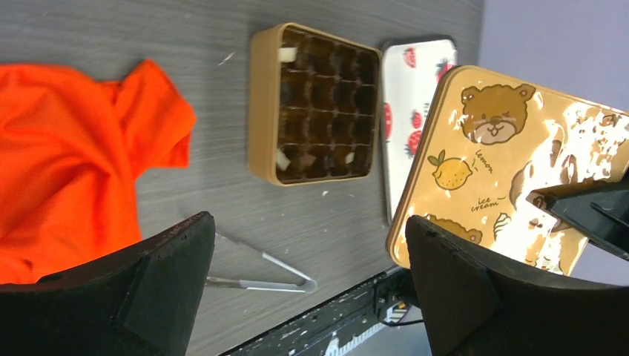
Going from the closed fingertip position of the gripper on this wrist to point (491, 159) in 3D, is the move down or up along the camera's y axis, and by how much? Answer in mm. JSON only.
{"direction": "up", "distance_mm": 35}

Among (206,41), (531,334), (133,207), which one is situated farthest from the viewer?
(206,41)

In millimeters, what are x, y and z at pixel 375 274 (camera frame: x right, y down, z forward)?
(122, 187, 637)

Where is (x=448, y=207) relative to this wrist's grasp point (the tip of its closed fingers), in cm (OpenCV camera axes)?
(11.7, 0.6, 12.5)

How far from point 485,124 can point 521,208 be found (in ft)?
0.278

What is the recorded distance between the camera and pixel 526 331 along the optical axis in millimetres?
65

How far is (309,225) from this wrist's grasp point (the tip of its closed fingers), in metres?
0.346

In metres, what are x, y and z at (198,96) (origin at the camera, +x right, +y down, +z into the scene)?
(-0.126, -0.090, 0.347)

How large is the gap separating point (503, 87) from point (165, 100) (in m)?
0.296

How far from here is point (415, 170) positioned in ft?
0.885

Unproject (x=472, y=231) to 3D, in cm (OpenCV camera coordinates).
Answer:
(14.0, 4.6, 28.1)

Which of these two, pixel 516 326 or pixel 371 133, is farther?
pixel 371 133

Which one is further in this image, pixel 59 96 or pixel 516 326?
pixel 59 96

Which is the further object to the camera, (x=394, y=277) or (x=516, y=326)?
(x=394, y=277)

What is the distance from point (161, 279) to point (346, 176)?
0.364 m

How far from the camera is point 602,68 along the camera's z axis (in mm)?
636

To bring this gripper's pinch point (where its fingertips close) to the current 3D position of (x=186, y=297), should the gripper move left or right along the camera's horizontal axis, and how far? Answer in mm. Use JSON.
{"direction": "left", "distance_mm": 44}

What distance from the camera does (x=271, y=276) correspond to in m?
0.458

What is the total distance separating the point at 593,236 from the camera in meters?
0.272

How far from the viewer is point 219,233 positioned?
39.2 cm

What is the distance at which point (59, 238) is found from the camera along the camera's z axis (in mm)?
241

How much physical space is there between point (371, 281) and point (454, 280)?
56.4cm

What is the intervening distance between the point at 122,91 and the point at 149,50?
0.052 meters

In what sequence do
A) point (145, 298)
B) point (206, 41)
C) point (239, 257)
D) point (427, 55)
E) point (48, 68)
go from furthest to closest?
point (427, 55) > point (239, 257) > point (206, 41) > point (48, 68) > point (145, 298)

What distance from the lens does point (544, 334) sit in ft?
0.198

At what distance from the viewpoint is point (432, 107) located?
0.266 m

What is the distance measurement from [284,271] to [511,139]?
1.113 feet
